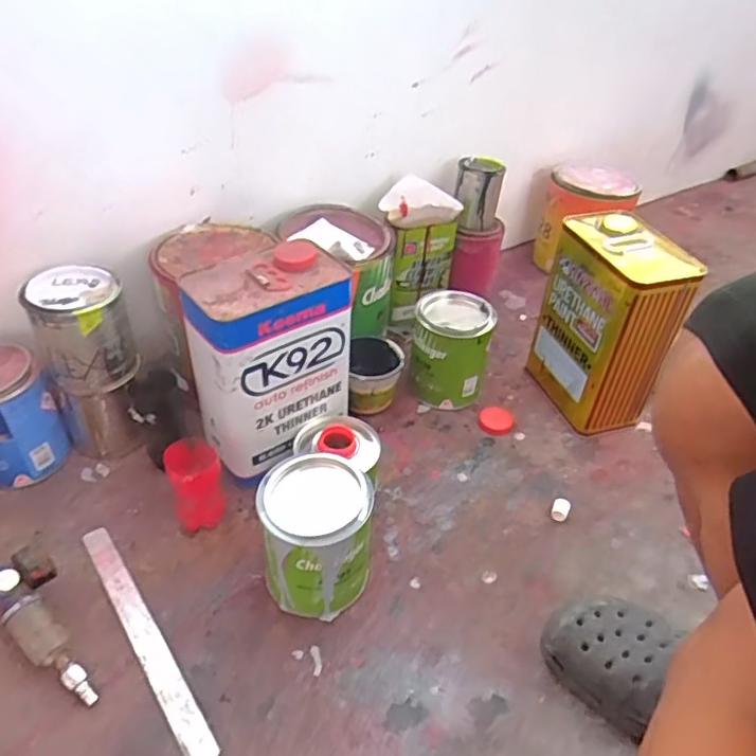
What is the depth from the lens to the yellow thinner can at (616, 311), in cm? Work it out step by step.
Edges: (662, 234), (571, 427)
True span parallel to the image plane ≈ 28.7 cm
Span in the image = √((662 - 571)² + (427 - 234)²) = 213 px
Focal length ≈ 620 px
Distance = focal length · true span / span in the image = 620 · 28.7 / 213 = 83.5 cm
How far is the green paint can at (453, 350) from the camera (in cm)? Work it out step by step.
Edges: (453, 290), (453, 410)
True span parallel to the image plane ≈ 16.5 cm
Span in the image = 410 - 290 = 120 px
Distance = focal length · true span / span in the image = 620 · 16.5 / 120 = 85.2 cm
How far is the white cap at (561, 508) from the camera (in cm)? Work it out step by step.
Edges: (560, 497), (560, 523)
True span parallel to the image plane ≈ 3.0 cm
Span in the image = 523 - 497 = 26 px
Distance = focal length · true span / span in the image = 620 · 3.0 / 26 = 71.5 cm
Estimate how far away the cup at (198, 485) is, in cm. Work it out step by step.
Edges: (186, 438), (208, 529)
True span parallel to the image plane ≈ 10.4 cm
Span in the image = √((208 - 186)² + (529 - 438)²) = 94 px
Distance = focal length · true span / span in the image = 620 · 10.4 / 94 = 68.6 cm
